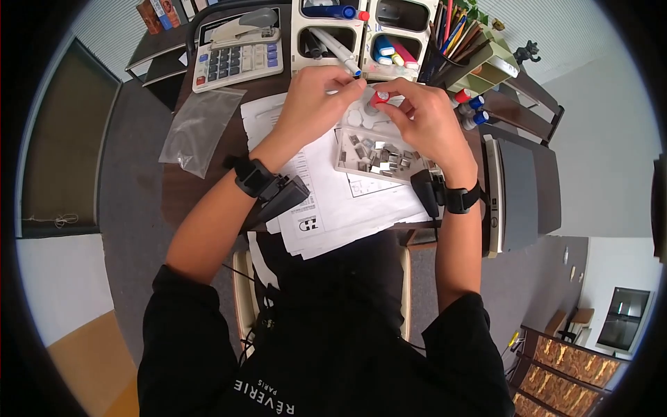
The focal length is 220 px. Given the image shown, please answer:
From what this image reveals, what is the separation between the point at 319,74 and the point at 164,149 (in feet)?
0.866

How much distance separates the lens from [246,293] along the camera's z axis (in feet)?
1.775

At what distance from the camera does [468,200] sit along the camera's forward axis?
0.778ft

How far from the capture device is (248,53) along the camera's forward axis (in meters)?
0.260

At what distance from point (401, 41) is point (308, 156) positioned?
0.294m

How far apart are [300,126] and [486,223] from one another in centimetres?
56.4

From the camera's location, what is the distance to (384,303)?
0.485m

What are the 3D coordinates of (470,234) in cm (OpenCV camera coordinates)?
(18.7, 3.8, 27.1)

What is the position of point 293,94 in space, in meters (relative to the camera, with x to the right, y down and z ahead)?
(-0.054, -0.124, 0.207)

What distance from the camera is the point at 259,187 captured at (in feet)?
0.724

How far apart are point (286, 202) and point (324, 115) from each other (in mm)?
112

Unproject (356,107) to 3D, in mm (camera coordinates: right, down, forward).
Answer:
(22, -155, 303)

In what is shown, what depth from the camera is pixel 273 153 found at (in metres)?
0.210

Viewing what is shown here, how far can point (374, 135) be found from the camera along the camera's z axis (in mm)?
310

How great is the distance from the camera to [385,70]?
29.4cm

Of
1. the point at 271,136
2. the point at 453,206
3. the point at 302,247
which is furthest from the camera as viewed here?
the point at 302,247

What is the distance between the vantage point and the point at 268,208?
0.836ft

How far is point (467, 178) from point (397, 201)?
0.115 metres

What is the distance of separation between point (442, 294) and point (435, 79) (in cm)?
39.8

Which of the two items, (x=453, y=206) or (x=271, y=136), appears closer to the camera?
(x=271, y=136)

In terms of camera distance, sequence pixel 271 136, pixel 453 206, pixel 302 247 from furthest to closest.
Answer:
pixel 302 247 > pixel 453 206 > pixel 271 136

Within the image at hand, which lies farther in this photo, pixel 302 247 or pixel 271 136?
pixel 302 247
